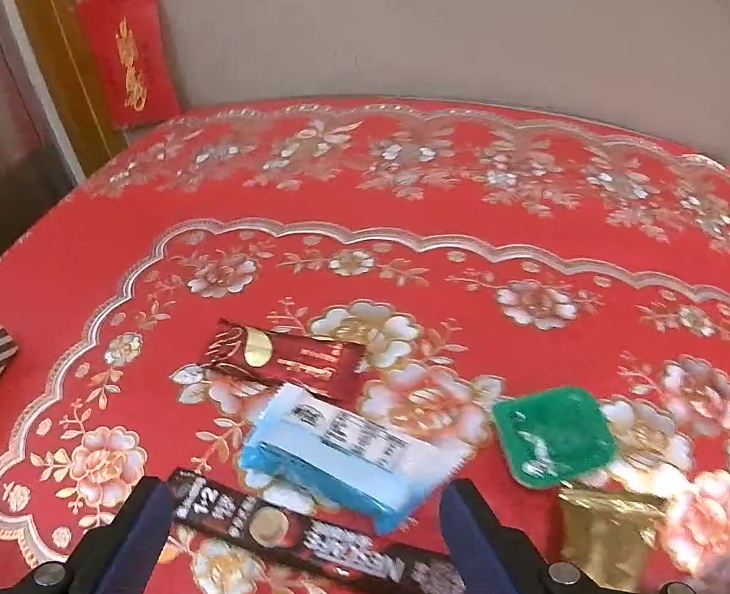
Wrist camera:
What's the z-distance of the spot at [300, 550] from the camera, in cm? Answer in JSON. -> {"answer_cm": 14.8}
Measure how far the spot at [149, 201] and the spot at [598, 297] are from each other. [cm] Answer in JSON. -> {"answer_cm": 38.9}
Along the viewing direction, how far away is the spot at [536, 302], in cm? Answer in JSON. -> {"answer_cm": 25.5}
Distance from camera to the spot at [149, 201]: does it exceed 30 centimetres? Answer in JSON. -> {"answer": true}
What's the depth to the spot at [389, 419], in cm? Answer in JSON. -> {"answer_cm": 20.3}
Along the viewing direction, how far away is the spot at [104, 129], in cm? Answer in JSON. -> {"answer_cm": 65.8}
